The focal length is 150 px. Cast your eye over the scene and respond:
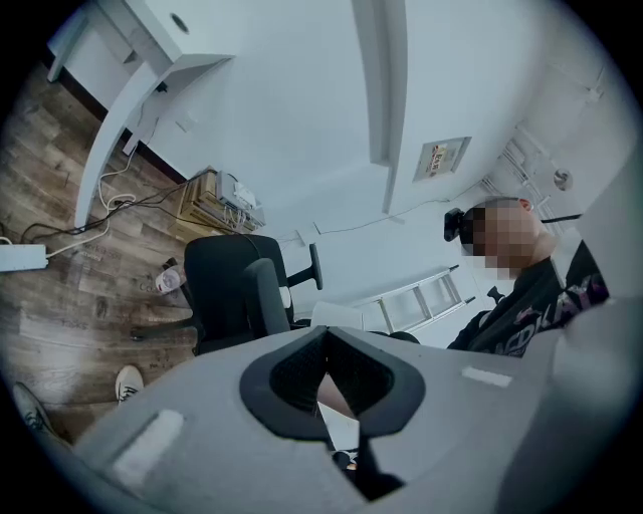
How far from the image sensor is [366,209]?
1.497 m

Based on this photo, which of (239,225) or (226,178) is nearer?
(226,178)

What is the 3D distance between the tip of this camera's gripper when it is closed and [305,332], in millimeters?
26

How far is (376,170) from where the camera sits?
111.6 cm

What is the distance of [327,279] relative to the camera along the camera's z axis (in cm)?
155.0

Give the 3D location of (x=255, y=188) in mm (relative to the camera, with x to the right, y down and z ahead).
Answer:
(-485, -451, 984)

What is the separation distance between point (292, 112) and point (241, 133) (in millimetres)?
293

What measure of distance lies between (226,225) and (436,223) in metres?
2.008

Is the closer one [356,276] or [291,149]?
[291,149]

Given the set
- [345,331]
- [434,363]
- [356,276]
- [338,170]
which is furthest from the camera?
[356,276]

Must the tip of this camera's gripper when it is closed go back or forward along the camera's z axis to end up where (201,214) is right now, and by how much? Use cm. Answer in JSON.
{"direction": "forward", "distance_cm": 57.8}

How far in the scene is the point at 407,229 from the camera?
154.3 centimetres

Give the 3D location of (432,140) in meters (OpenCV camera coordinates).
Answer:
(0.776, -0.800, 0.801)

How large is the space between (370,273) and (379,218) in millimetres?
631

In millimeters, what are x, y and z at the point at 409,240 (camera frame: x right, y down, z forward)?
(917, -119, 1507)

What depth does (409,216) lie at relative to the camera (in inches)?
62.12

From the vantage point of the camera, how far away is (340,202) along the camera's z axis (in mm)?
1338

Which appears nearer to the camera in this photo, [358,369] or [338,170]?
[358,369]

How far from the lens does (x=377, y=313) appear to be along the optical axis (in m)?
1.388

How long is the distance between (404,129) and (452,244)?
135.2 cm

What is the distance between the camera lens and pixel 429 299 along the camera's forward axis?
1.310 meters

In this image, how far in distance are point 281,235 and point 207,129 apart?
1.083m

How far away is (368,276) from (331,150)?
45.94 inches

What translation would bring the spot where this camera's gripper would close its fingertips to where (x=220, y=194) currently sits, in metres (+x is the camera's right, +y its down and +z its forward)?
(-0.546, -0.352, 0.566)

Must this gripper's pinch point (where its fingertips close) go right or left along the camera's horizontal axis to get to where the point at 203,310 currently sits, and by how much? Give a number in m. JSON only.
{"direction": "left", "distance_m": 0.303}

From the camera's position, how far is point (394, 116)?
689 millimetres

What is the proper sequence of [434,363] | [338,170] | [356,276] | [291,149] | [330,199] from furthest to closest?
[356,276] > [330,199] > [338,170] > [291,149] > [434,363]
